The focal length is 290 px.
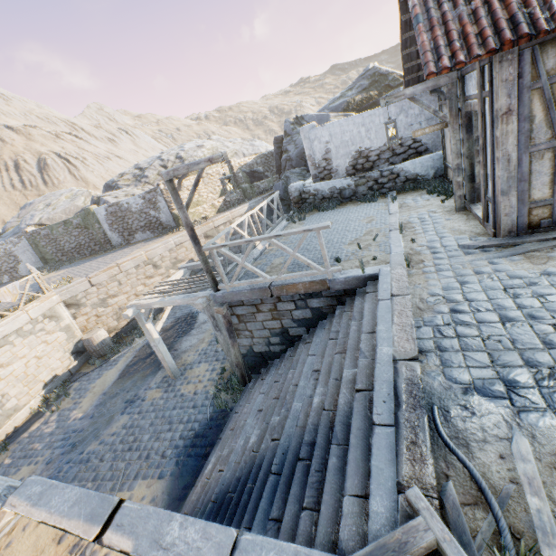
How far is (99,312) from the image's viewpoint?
46.6 ft

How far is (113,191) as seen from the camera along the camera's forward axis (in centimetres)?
2673

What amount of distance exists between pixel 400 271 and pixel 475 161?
11.7 feet

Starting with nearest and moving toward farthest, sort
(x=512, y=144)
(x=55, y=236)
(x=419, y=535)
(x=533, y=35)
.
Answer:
(x=419, y=535)
(x=533, y=35)
(x=512, y=144)
(x=55, y=236)

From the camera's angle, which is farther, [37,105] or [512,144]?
[37,105]

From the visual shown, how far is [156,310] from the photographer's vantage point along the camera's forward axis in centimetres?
1602

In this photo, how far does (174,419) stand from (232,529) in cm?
688

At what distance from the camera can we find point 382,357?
356cm

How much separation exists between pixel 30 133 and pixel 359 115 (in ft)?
223

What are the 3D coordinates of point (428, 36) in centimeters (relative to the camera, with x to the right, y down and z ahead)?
(237, -381, 452)

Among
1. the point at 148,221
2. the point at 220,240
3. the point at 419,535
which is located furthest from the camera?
the point at 148,221

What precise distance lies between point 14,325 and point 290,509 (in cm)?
1303

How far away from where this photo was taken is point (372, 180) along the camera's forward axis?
10890 millimetres

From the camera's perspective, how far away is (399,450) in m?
2.50

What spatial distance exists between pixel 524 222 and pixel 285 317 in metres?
4.90

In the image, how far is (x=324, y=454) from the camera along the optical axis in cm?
330

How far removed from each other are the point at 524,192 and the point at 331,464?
16.8 feet

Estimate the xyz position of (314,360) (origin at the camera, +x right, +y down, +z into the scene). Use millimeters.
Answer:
(694, 1566, 5547)

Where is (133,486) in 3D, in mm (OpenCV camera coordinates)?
(-3410, 4921, 6884)

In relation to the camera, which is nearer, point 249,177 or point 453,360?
point 453,360

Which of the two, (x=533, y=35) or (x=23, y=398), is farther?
(x=23, y=398)

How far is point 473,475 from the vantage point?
219 centimetres

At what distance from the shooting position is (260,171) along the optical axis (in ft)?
78.6
